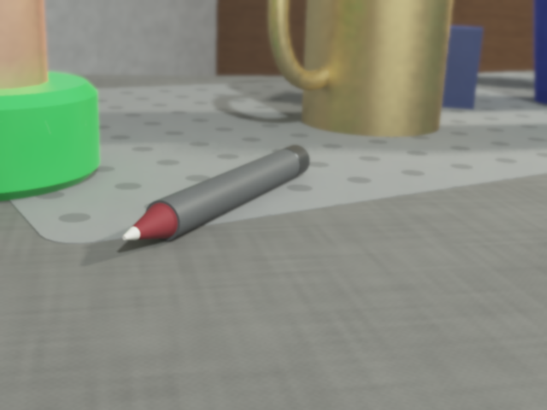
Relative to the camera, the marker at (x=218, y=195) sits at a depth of 0.222 metres.
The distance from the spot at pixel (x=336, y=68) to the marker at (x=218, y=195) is 0.168 metres.
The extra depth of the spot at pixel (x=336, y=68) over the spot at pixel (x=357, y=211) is 0.125 metres.
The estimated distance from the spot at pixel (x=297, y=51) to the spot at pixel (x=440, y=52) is 3.450 metres.
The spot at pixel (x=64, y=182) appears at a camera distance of 0.249 metres.
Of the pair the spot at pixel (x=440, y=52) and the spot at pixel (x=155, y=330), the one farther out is the spot at pixel (x=440, y=52).
